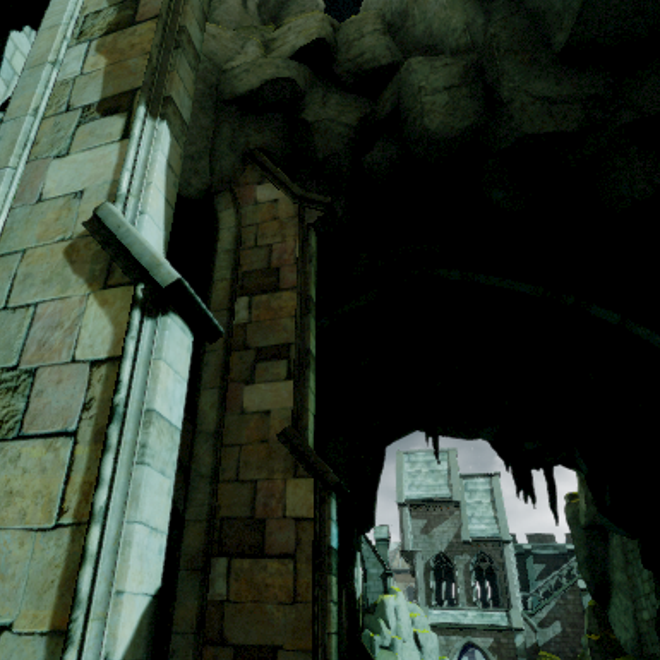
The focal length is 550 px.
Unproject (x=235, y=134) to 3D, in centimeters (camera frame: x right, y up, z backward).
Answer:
(-247, 487, -1395)

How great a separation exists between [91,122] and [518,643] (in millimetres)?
46745

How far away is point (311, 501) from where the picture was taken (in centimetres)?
913

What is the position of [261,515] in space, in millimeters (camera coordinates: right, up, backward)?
(-1223, -3214, -9186)

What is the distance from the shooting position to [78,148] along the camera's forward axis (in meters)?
5.74

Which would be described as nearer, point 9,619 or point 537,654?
point 9,619

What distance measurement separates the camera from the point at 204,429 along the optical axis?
1020cm

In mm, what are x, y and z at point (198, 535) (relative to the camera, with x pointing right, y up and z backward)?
(-2338, -3613, -9152)

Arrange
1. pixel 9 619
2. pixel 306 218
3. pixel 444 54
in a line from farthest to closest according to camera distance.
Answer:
pixel 444 54
pixel 306 218
pixel 9 619

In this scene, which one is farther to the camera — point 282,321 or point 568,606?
point 568,606

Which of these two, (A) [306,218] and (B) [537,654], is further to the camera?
(B) [537,654]

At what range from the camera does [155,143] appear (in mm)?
5611

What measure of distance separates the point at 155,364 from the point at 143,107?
3069 millimetres

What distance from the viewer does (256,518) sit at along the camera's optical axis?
361 inches

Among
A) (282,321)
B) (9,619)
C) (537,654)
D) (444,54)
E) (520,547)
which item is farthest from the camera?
(520,547)

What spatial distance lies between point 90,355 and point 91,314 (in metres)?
0.42

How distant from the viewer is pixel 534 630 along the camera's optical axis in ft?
139

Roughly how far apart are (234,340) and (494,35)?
8067 millimetres

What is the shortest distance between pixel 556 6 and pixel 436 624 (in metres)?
43.5

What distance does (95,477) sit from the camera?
3640 mm

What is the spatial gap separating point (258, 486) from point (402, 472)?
44050 mm

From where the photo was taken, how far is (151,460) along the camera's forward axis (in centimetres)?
383

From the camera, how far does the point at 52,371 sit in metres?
4.23
